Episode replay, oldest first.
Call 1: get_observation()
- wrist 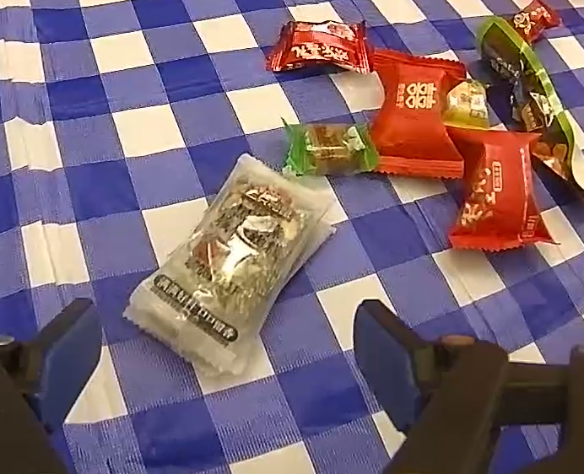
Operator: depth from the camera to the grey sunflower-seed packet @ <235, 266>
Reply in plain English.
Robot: Depth: 23.0 cm.
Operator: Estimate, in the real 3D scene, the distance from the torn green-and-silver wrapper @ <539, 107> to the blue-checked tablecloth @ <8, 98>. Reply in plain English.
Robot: They're about 26.4 cm apart.
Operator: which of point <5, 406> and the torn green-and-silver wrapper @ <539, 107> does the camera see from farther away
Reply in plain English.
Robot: The torn green-and-silver wrapper @ <539, 107> is more distant.
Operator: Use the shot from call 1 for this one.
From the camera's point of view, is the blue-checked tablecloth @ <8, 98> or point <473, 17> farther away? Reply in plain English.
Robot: I think point <473, 17>.
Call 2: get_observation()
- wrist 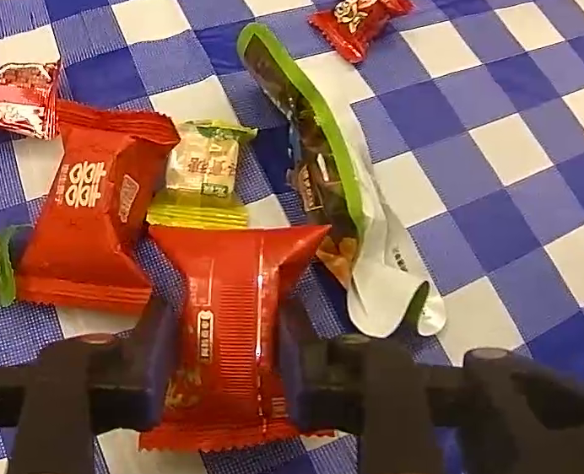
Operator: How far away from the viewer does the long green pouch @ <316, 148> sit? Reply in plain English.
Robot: Close to 19.6 cm.
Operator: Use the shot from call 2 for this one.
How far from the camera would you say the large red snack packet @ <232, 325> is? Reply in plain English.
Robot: The depth is 14.9 cm.
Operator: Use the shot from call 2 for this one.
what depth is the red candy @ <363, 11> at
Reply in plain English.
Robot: Roughly 24.3 cm.
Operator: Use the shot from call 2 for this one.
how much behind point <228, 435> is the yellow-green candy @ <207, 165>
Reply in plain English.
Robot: Around 5.2 cm deeper.
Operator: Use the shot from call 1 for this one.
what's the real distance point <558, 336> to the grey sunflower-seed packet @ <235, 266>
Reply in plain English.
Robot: ~14.7 cm
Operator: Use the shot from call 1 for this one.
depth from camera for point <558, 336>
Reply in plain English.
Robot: Somewhere near 26.2 cm.
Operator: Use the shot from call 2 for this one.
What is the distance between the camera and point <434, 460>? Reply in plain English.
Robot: 7.1 cm, roughly.
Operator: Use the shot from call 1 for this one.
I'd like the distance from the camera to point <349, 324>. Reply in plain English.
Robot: I'd say 25.0 cm.
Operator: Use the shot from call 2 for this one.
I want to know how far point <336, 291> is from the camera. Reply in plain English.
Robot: I'd say 20.0 cm.
